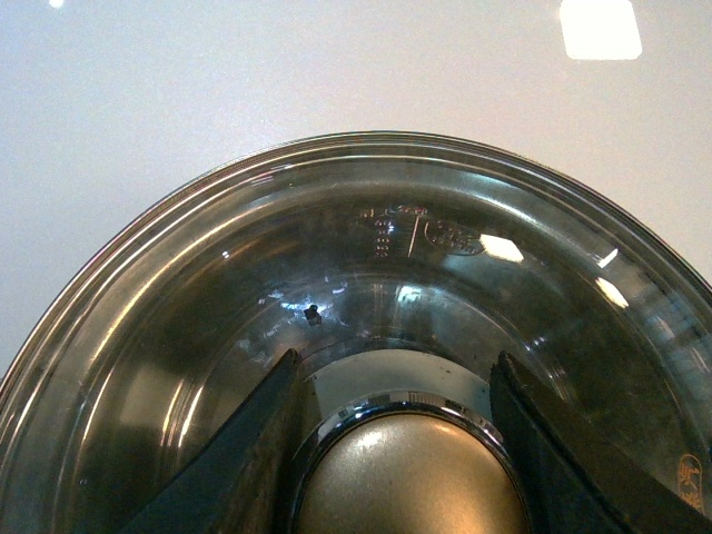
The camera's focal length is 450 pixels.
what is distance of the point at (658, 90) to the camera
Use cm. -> approximately 36.1 centimetres
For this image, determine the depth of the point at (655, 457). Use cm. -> approximately 14.6 centimetres
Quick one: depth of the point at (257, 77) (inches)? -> approximately 14.3 inches
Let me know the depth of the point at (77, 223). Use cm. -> approximately 31.8 centimetres
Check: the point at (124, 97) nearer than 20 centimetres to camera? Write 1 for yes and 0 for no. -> 0
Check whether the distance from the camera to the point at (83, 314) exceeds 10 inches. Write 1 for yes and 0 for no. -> 0
